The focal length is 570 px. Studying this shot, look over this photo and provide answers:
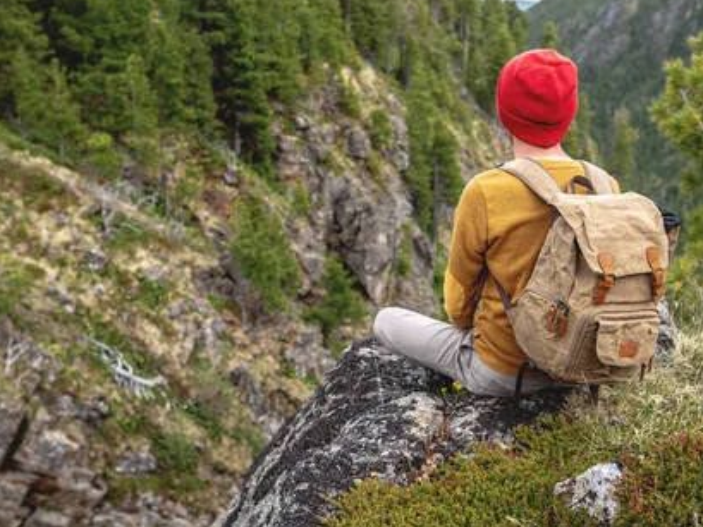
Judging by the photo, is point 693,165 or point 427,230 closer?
point 693,165

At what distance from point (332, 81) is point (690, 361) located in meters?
36.0

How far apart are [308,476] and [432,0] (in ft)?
243

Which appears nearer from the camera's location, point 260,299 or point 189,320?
point 189,320

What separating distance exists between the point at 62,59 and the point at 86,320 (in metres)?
11.8

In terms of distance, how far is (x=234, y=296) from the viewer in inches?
919

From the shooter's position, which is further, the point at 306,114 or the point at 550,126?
the point at 306,114

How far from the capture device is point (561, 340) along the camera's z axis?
9.93 feet

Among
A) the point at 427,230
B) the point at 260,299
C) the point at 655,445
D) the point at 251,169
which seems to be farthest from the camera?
the point at 427,230

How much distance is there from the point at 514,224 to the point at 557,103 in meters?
0.73

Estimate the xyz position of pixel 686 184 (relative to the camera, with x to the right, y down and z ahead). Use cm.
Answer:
(534, -126, 886)

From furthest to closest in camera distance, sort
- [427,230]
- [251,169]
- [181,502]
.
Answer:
[427,230] → [251,169] → [181,502]

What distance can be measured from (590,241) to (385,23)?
165 ft

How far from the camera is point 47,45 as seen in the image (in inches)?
816

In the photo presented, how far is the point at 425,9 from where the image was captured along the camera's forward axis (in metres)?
59.0

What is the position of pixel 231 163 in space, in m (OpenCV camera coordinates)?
(-5.75, -4.81, 27.45)

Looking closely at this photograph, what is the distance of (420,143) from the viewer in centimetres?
4322

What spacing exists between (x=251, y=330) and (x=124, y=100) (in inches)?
393

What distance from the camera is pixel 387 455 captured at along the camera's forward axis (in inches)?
144

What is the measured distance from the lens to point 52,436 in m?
14.1

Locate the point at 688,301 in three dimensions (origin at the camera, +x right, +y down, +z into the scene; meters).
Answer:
(4.32, 0.48, 7.19)

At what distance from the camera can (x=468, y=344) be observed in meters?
3.97

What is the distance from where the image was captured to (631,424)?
3320mm
